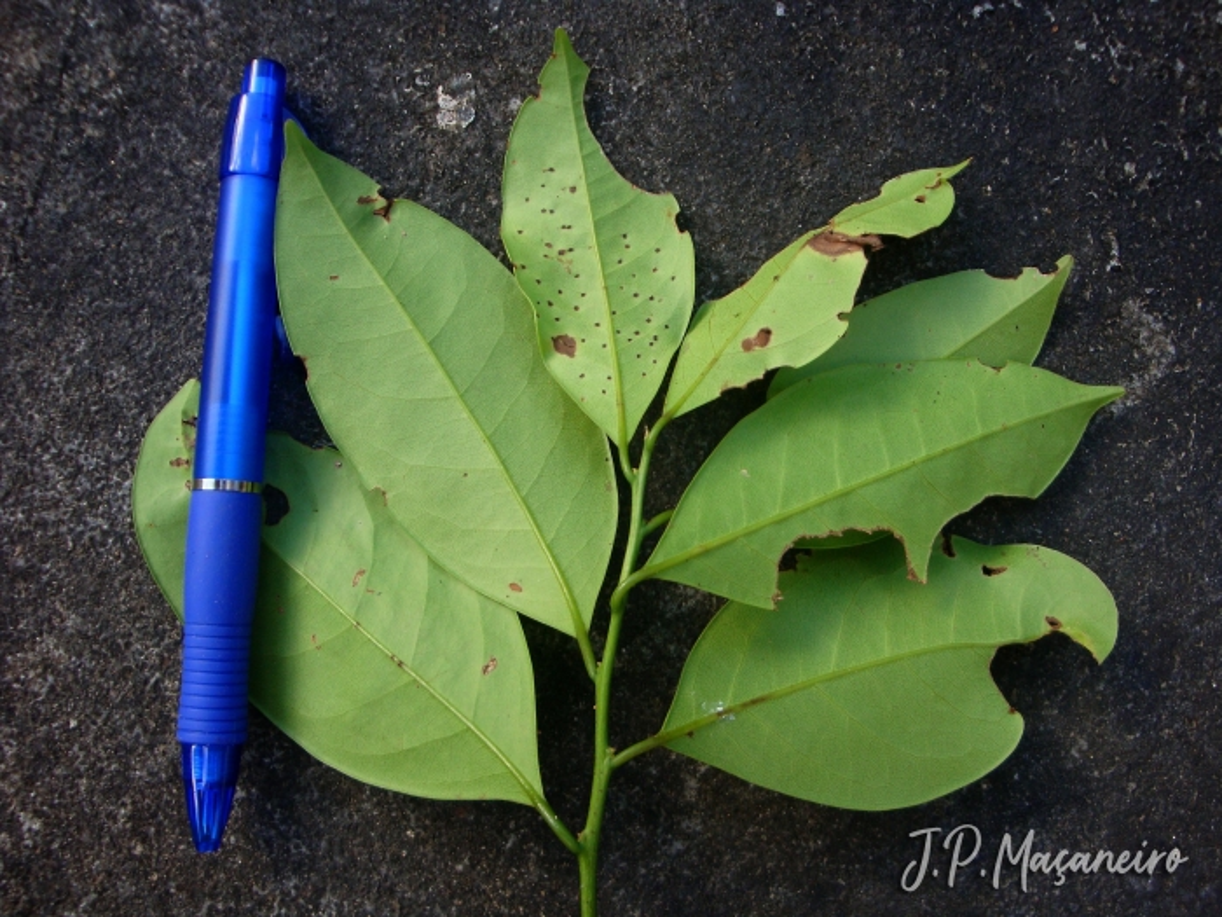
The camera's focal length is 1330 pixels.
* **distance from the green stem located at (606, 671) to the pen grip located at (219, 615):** 0.070m.
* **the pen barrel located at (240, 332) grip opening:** 0.012m.
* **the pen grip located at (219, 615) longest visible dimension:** 0.045m.
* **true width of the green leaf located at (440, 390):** 0.040m.
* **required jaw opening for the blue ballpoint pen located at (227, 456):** 0.011m.
